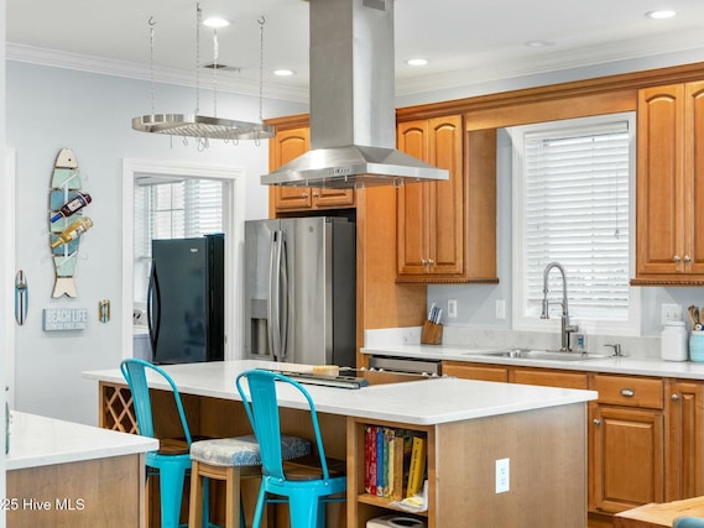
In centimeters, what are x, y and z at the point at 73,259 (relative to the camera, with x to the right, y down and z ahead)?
(-167, -3, 589)

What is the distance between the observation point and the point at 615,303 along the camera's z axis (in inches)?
222

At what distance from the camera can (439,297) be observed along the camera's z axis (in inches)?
258

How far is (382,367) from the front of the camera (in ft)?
19.7

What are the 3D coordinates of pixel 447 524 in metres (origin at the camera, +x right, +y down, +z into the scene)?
(0.32, 0.87, 3.26)

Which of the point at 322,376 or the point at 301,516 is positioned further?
the point at 322,376

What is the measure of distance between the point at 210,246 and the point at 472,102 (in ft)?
7.14

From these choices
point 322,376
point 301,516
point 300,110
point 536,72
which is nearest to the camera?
point 301,516

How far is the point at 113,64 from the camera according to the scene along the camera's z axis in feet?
19.9

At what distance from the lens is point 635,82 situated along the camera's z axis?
5.10m

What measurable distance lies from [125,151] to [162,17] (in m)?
1.29

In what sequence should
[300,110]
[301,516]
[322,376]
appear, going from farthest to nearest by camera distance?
1. [300,110]
2. [322,376]
3. [301,516]

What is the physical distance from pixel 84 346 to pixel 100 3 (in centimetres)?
218

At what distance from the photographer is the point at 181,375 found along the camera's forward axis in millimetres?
4549

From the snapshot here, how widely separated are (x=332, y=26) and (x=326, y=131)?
50 cm

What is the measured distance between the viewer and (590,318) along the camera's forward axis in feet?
18.8

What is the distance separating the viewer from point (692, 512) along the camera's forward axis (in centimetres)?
219

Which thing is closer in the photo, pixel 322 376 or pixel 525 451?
pixel 525 451

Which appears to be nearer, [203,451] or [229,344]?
[203,451]

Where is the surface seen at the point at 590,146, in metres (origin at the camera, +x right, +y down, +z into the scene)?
(1.42, -0.70, 5.77)

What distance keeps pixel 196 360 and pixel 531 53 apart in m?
3.09

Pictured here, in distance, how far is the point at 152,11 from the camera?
4975 mm

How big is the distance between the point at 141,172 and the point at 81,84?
65cm
